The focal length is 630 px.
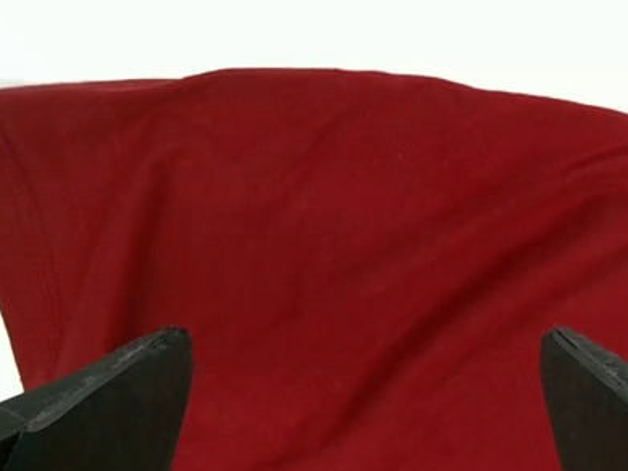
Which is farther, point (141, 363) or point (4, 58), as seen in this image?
point (4, 58)

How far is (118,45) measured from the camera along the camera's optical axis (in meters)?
0.258

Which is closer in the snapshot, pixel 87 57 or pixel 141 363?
pixel 141 363

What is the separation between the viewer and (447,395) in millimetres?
274

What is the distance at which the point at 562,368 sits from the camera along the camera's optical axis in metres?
0.128

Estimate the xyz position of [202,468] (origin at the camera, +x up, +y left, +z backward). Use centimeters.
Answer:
(-10.2, 4.8, -27.7)

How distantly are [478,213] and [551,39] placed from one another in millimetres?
78

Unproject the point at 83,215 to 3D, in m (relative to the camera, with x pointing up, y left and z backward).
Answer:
(0.008, 0.092, -0.266)

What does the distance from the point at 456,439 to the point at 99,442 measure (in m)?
0.205

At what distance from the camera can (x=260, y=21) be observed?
0.839 feet

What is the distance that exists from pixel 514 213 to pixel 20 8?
0.210 m

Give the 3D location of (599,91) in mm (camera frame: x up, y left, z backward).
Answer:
(61, -121, -257)

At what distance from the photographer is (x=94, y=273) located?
0.267m

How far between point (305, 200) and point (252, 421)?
9.9 centimetres

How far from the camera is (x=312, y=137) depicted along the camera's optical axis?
0.856 feet

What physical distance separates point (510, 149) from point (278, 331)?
4.92 inches

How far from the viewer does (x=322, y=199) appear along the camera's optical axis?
0.868 feet

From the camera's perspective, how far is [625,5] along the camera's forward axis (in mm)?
252

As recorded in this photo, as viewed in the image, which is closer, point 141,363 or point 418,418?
point 141,363

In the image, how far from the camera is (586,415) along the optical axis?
112 millimetres

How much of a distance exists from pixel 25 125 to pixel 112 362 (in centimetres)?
16.8
